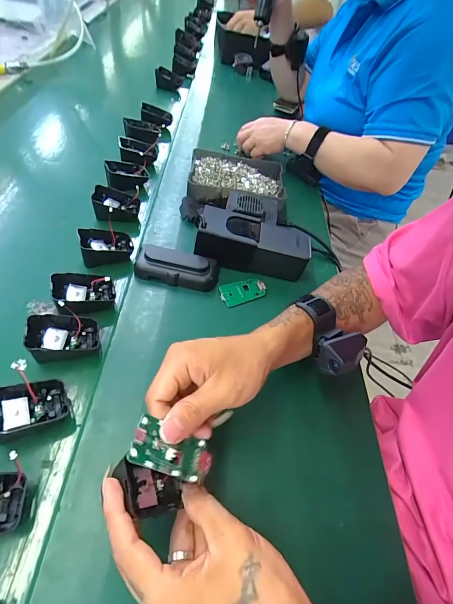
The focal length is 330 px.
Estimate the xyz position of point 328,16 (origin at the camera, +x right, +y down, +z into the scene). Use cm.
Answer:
(40.6, -114.2, 131.8)

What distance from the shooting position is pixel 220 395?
0.824 ft

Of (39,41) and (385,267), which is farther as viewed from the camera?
(39,41)

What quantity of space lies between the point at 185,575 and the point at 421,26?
762 mm

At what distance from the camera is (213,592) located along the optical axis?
19.0 centimetres

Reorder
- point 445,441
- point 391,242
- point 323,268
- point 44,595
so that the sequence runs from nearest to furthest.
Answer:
1. point 44,595
2. point 445,441
3. point 391,242
4. point 323,268

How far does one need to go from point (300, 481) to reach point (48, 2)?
55.12 inches

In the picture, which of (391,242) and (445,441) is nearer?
(445,441)

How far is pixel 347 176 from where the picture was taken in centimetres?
61.1

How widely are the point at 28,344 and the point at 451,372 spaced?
410mm

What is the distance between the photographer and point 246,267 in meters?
0.467

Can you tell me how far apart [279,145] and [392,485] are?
590 millimetres

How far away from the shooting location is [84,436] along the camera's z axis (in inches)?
11.86

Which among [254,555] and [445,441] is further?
[445,441]

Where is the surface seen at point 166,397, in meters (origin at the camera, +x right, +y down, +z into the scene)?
(-0.045, 0.071, 0.248)

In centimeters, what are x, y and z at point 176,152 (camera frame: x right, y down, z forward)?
(-9.8, -29.1, 64.5)

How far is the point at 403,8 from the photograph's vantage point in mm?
557

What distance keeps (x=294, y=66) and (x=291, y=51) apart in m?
0.049

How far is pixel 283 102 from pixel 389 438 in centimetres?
84.8

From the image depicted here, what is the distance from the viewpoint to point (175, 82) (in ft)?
2.886

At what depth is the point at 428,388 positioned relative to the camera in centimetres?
34.9

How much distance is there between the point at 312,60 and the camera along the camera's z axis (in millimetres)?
779

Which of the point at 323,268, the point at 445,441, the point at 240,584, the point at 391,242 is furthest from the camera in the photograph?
the point at 323,268
